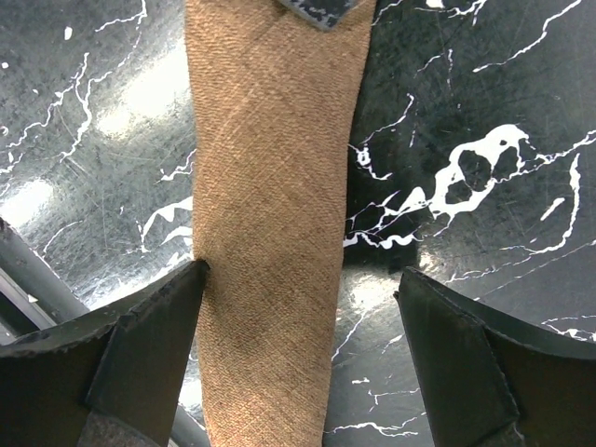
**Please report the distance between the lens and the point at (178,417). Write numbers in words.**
Twenty centimetres

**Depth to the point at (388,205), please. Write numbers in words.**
Fifteen centimetres

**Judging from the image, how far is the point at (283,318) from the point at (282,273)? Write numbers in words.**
Two centimetres

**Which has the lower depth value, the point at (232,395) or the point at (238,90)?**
The point at (238,90)

